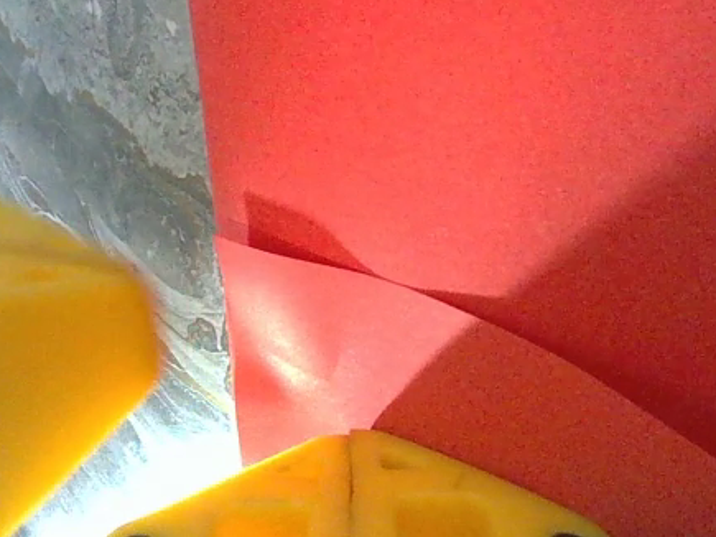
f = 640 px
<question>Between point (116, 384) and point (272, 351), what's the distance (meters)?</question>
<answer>0.026 meters.</answer>
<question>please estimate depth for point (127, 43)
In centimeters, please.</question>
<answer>10.3 centimeters.</answer>
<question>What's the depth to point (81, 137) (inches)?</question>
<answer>4.9 inches.</answer>
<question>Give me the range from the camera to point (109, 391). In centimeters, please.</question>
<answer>8.1 centimeters.</answer>
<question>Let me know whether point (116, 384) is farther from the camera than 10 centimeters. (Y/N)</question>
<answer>N.</answer>
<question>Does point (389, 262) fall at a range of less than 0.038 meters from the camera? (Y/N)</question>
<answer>N.</answer>
